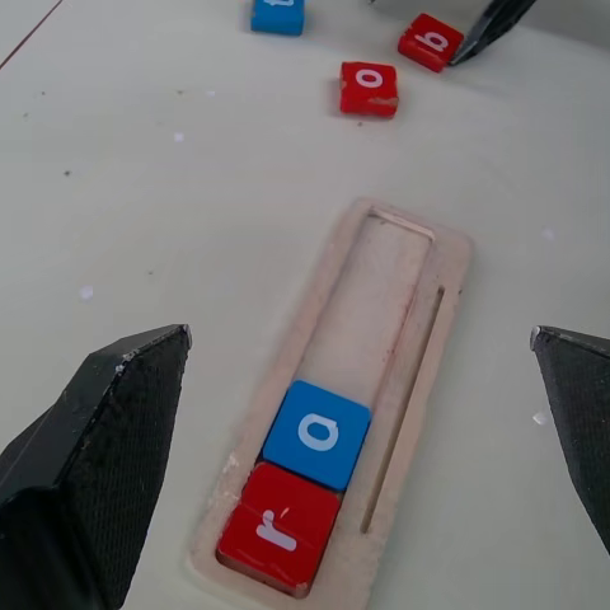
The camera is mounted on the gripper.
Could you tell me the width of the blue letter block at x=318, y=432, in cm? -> ~3.1 cm
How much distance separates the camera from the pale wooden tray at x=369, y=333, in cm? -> ~20.4 cm
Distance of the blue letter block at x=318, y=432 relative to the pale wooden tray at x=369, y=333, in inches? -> ~1.9 in
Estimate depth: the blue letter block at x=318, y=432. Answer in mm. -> ~178 mm
